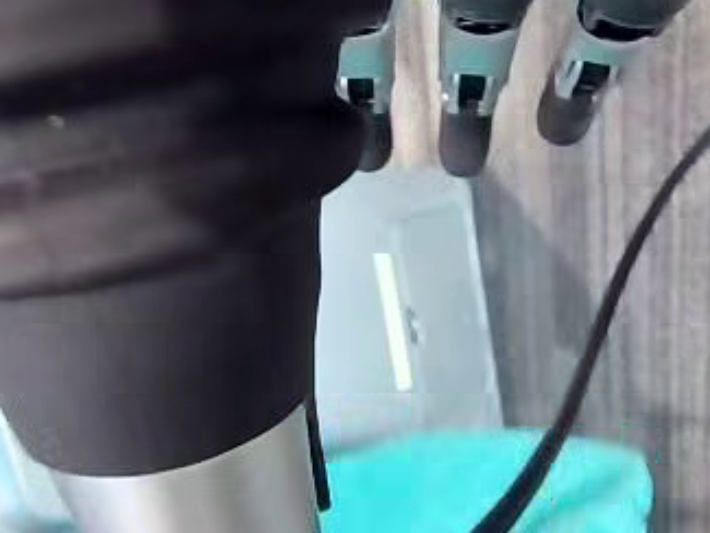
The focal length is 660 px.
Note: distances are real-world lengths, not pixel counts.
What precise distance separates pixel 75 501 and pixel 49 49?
43 mm

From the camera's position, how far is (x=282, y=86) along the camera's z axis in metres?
0.056

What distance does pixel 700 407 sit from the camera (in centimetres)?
45.4

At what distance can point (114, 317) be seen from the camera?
0.056 m

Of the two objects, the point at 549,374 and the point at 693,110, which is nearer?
the point at 693,110

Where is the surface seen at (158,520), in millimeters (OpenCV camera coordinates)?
(-19, 24, 63)

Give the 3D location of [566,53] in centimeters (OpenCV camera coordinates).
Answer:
(5.1, -5.1, 16.1)

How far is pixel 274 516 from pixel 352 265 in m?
0.356

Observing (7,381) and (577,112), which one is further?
(577,112)

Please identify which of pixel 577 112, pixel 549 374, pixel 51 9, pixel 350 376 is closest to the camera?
pixel 51 9

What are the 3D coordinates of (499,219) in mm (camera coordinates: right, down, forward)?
(113, -37, 520)

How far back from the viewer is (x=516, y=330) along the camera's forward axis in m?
0.527

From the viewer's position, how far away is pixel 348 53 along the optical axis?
14.5 cm

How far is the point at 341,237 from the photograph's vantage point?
415 millimetres

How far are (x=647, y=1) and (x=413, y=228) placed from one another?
1.177 feet

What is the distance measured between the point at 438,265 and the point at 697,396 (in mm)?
208

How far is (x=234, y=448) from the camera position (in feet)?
0.207

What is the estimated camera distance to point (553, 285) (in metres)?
0.502

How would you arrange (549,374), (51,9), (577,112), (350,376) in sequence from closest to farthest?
(51,9), (577,112), (350,376), (549,374)

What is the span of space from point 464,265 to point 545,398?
0.126 m

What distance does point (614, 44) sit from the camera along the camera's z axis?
14.5cm

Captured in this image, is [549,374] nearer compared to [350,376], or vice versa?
[350,376]

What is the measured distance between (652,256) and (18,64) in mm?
472
